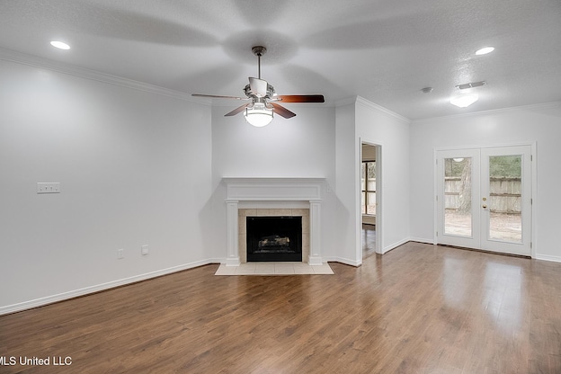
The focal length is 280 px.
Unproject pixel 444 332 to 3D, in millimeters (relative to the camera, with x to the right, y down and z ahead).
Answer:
(1543, 1366, 2629)

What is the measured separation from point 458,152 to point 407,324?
4.30 m

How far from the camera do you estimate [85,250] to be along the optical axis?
3.45 meters

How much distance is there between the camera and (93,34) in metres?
2.56

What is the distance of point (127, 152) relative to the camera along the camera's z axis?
3.79 metres

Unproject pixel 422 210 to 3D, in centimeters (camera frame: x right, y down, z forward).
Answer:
(315, 53, 617)

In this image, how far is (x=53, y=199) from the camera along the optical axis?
3.22 metres

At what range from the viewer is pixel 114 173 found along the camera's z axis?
3681 mm

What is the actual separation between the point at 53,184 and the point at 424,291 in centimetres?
467

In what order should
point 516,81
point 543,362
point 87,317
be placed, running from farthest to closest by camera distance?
point 516,81 → point 87,317 → point 543,362

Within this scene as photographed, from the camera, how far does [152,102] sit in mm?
4026

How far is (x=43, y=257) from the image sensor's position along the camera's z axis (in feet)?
10.4

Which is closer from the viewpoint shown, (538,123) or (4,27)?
(4,27)

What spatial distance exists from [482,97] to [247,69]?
151 inches

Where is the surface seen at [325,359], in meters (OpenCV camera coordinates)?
(0.36, 1.38, 2.23)

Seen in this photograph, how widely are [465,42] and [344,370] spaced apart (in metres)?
3.14

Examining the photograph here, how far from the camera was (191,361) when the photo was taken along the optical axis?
221cm

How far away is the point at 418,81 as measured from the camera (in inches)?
149

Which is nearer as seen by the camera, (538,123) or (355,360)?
(355,360)

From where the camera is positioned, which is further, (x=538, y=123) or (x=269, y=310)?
(x=538, y=123)

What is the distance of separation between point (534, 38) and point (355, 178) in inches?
103

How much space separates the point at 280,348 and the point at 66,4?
3233 mm

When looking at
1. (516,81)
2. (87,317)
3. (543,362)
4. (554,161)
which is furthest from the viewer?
(554,161)
